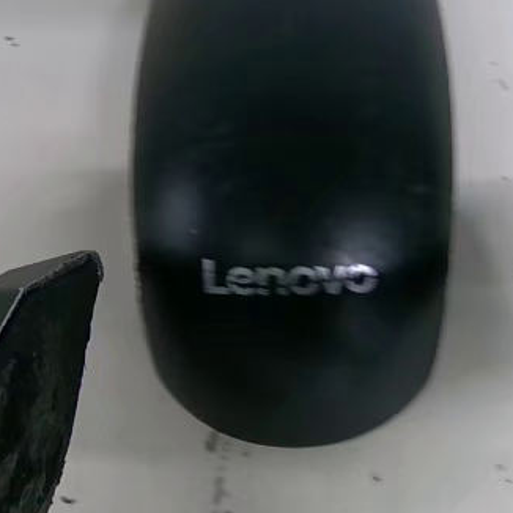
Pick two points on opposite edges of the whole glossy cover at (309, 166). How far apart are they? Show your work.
Physical span ~ 5.3 cm
Edges: (132, 166), (452, 166)
Span in pixels = 452 - 132 = 320 px
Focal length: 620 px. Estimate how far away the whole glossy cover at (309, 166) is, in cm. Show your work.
Depth = focal length * physical span / span in pixels = 620 * 5.3 / 320 = 10.3 cm
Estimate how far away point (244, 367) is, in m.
0.09
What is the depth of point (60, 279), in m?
0.09
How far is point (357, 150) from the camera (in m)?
0.10
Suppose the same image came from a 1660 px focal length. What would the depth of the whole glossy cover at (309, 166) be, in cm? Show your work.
Depth = focal length * physical span / span in pixels = 1660 * 5.3 / 320 = 27.5 cm
